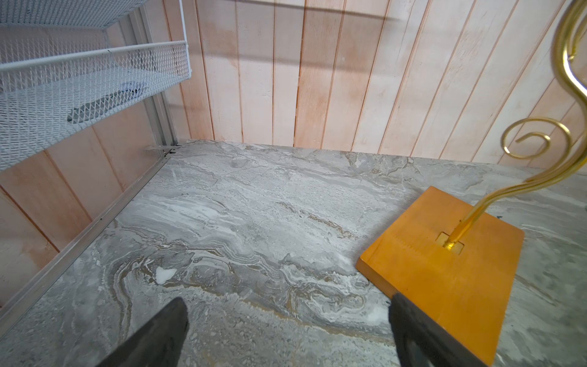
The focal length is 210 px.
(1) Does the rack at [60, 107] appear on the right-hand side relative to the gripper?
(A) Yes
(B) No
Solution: (B) No
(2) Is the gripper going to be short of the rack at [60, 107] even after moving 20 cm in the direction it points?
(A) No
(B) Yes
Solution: (A) No
